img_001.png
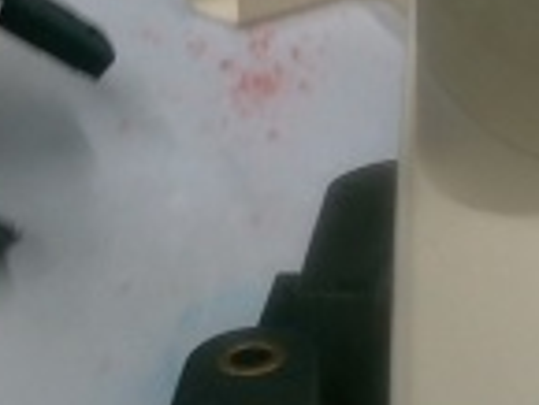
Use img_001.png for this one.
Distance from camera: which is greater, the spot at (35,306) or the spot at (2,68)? the spot at (2,68)
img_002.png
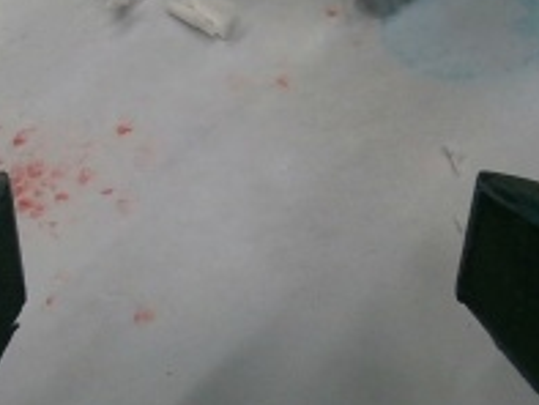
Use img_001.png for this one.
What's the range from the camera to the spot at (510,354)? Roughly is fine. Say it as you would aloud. eight centimetres
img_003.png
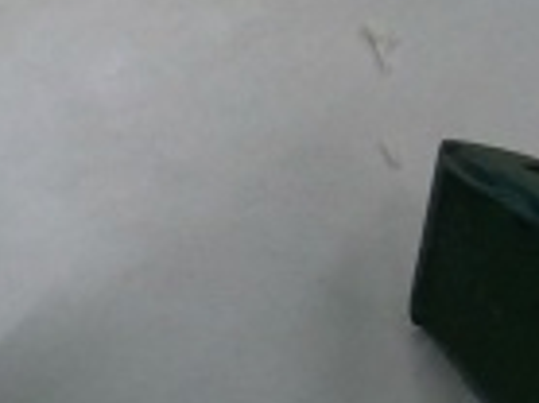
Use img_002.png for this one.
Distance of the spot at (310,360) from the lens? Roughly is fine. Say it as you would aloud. twelve centimetres
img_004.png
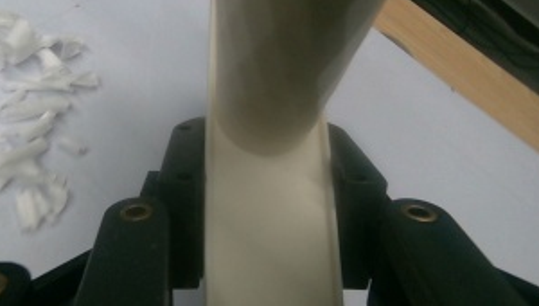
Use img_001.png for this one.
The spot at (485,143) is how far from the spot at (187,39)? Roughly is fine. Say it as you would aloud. twenty-nine centimetres
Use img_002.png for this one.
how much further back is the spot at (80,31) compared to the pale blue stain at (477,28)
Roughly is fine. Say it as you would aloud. three centimetres
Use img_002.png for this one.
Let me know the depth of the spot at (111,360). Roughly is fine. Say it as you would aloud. thirteen centimetres
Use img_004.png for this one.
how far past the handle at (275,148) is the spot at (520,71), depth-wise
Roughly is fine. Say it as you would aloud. one hundred thirty-nine centimetres
